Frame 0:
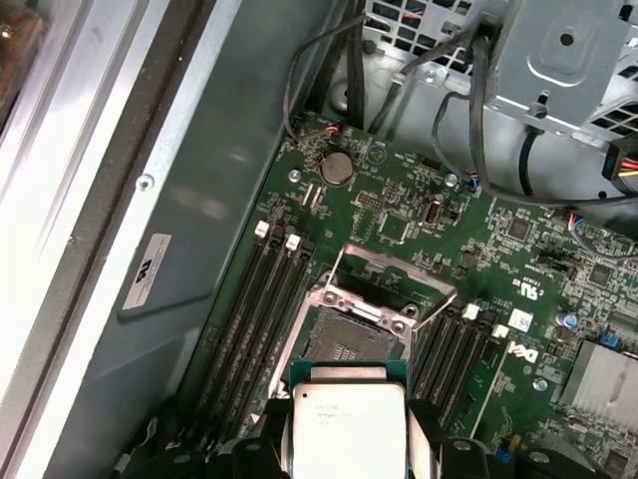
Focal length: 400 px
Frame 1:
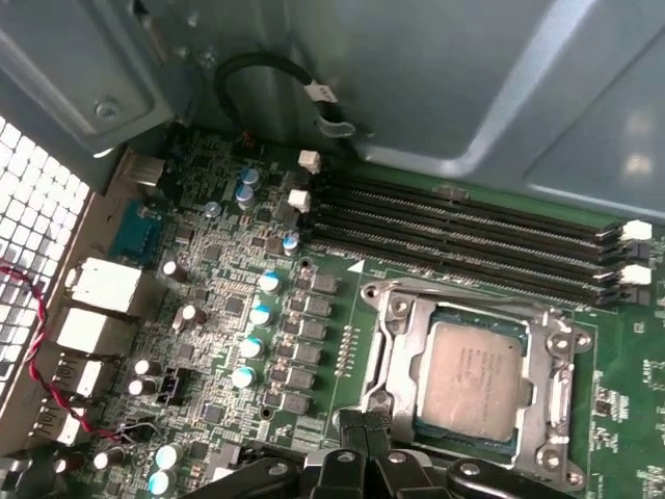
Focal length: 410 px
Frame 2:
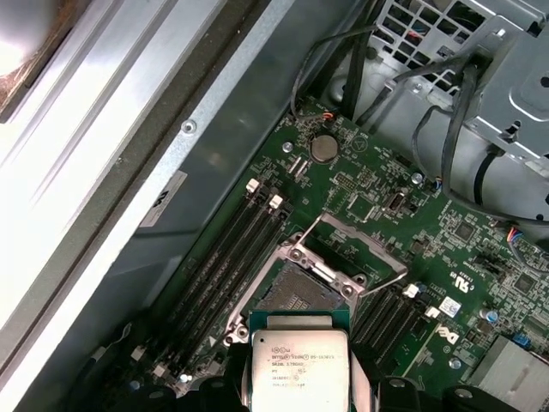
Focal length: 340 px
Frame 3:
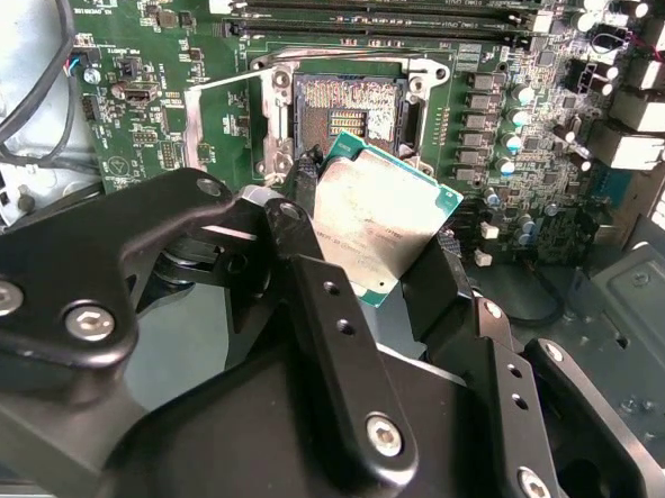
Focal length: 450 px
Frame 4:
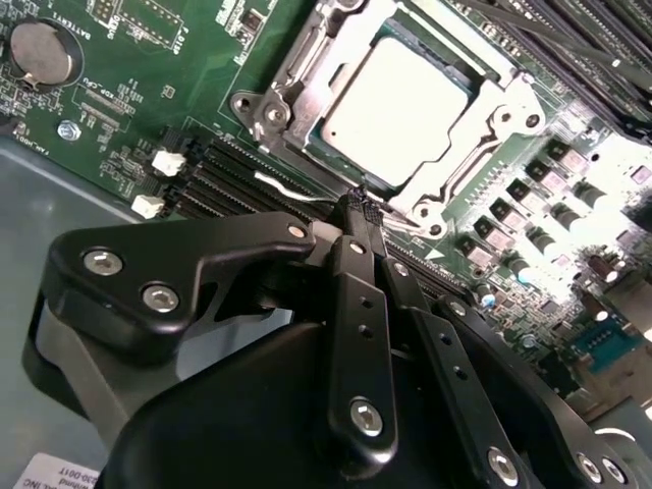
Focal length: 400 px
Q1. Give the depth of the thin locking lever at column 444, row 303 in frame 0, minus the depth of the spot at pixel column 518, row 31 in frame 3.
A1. 33 millimetres

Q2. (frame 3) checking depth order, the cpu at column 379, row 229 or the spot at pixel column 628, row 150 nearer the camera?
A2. the cpu at column 379, row 229

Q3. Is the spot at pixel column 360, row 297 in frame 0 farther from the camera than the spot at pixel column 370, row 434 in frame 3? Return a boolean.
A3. true

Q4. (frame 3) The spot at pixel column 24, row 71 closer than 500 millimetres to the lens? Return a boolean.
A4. true

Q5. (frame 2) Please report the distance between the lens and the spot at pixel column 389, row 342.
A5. 250 millimetres

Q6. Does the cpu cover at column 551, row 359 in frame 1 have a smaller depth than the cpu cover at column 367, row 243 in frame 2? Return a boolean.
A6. true

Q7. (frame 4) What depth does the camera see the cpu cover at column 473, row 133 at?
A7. 149 millimetres

